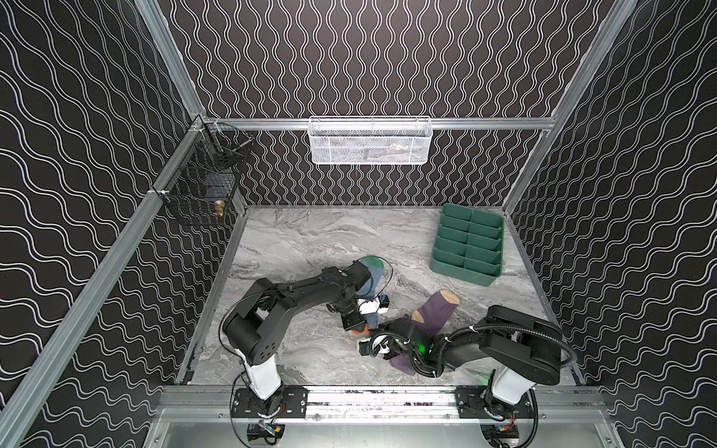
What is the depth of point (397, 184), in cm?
118.7
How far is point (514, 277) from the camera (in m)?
1.015
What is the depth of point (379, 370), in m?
0.816
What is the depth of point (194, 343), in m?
0.912
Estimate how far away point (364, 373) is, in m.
0.810
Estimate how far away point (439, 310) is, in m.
0.919
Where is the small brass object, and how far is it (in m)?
(220, 205), 0.829 m
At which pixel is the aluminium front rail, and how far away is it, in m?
(422, 406), 0.769 m
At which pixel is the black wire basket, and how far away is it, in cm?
(202, 183), 93.6 cm
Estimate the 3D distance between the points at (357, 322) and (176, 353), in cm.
55.7
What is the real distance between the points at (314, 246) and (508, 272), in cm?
73.4
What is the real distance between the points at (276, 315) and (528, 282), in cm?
91.6
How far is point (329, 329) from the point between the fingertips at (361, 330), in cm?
10.5
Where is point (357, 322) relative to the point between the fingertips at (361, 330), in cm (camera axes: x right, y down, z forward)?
-1.2, -5.4, -9.2
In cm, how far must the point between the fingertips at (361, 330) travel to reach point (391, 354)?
12.1
